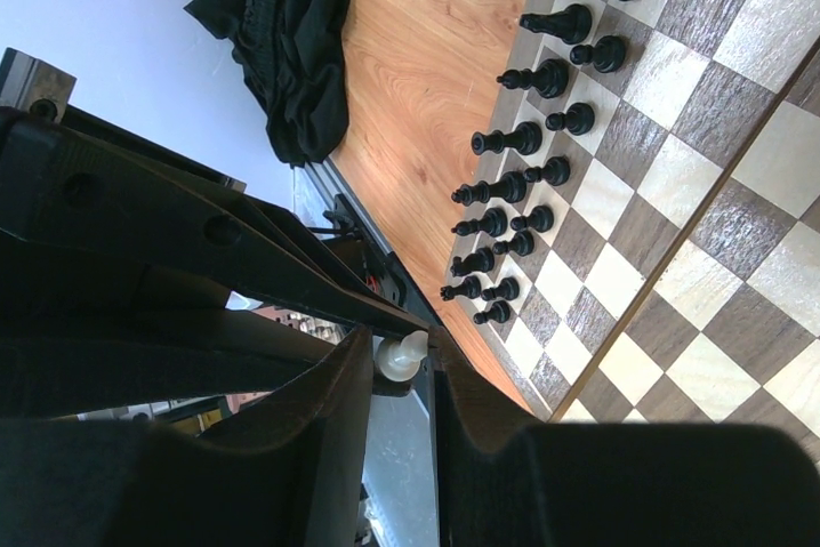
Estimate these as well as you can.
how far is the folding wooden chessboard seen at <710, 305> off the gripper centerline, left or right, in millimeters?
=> 128 millimeters right or so.
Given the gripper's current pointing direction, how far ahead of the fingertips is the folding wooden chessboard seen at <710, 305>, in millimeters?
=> Roughly 40 millimeters ahead of the tips.
